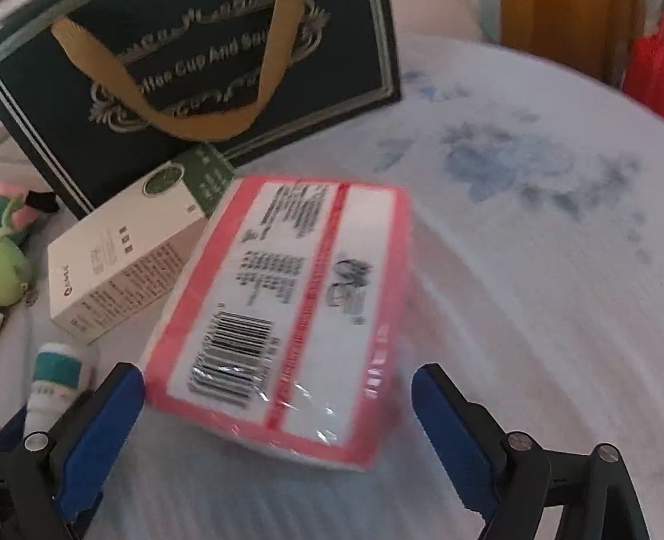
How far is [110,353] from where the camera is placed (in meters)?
0.17

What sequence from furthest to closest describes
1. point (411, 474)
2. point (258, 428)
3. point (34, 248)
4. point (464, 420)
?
point (34, 248)
point (411, 474)
point (258, 428)
point (464, 420)

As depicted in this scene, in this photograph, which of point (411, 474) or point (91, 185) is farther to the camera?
point (91, 185)

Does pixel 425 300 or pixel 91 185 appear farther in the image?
pixel 91 185

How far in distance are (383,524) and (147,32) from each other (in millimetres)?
277

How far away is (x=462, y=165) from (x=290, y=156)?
12.4cm

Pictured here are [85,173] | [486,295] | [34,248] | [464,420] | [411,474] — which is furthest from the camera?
[34,248]

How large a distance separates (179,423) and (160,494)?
38 millimetres

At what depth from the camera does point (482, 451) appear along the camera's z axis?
0.07 meters

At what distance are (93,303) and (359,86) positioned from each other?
245 millimetres

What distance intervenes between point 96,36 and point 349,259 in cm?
19.1

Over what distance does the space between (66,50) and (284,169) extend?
16.7 cm

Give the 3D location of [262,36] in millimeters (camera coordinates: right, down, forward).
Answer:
(-39, -152, 192)

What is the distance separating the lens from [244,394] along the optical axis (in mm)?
111

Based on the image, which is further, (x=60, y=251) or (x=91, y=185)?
(x=91, y=185)

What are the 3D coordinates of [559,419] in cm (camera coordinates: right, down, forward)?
(10.6, 6.6, 12.7)

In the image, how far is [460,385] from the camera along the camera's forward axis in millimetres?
145

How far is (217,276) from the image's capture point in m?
0.14

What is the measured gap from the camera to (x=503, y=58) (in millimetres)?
318

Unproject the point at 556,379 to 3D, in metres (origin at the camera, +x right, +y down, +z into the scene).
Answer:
(0.108, 0.050, 0.137)

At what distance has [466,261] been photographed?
7.11 inches

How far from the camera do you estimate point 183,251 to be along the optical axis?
185 mm

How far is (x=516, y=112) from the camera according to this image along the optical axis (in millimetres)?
253
